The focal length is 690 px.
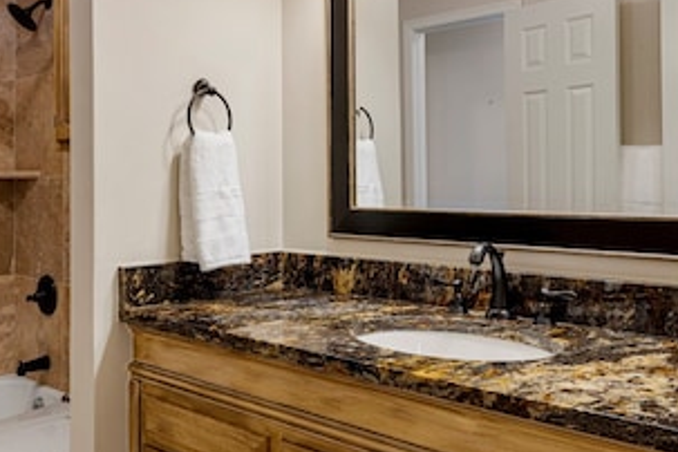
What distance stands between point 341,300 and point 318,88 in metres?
0.65

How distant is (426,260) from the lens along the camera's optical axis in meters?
1.90

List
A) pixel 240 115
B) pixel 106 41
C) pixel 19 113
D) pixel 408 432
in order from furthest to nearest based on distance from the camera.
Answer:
pixel 19 113
pixel 240 115
pixel 106 41
pixel 408 432

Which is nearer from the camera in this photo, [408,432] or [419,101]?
[408,432]

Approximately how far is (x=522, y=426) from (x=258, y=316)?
76cm

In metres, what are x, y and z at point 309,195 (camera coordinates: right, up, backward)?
(-0.10, 0.10, -2.13)

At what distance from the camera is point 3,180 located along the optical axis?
3.07 meters

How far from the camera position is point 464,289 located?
177cm

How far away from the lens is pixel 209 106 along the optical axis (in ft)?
6.33

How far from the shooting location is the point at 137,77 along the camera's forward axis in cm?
172

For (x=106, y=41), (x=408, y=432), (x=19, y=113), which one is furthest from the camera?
(x=19, y=113)

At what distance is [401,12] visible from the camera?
188cm

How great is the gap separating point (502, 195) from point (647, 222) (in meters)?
0.34

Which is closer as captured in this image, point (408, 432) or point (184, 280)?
point (408, 432)

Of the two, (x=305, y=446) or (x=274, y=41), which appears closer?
(x=305, y=446)

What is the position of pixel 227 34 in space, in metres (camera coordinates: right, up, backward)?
(-0.33, 0.56, -1.97)

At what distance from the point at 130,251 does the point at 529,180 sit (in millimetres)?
1006

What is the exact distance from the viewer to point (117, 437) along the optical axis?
68.8 inches

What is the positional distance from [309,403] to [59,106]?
174cm

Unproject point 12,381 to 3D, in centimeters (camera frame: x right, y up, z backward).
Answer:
(-150, -71, -307)

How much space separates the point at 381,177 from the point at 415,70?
1.03ft

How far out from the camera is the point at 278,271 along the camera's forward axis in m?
2.14

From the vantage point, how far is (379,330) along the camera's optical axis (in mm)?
1584
